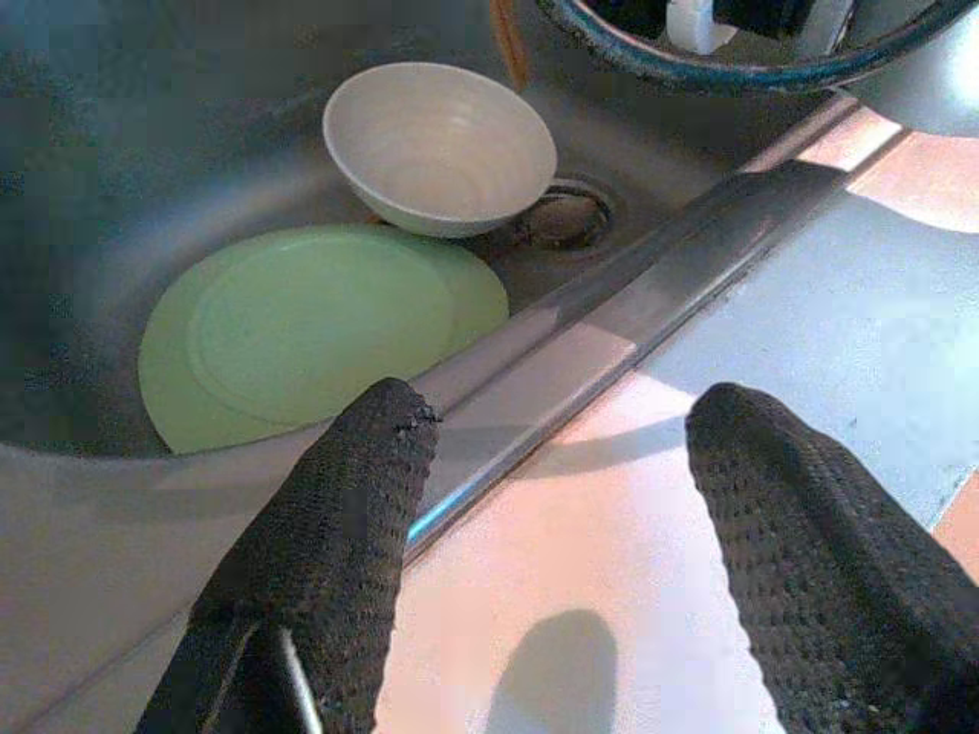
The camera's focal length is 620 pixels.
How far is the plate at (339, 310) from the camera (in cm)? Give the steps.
Actual size ≈ 21.6 cm
Opposite edges: (139, 383), (480, 259)
Size in the image = √((480 − 139)² + (383 − 259)²) = 363 px
Distance from the camera = focal length × actual size / size in the image = 620 × 21.6 / 363 = 36.9 cm
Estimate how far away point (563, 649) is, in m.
0.12
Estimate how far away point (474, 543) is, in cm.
13.2
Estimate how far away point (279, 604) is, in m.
0.06
